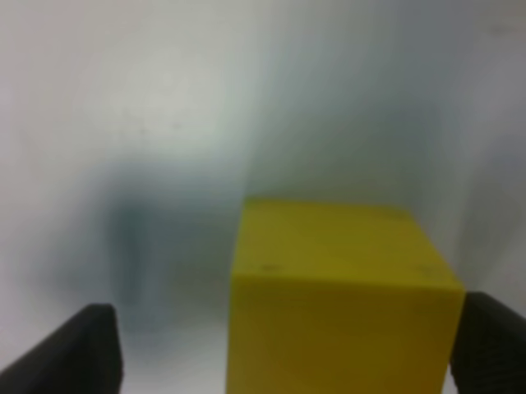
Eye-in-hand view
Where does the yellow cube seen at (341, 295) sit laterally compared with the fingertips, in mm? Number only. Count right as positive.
11
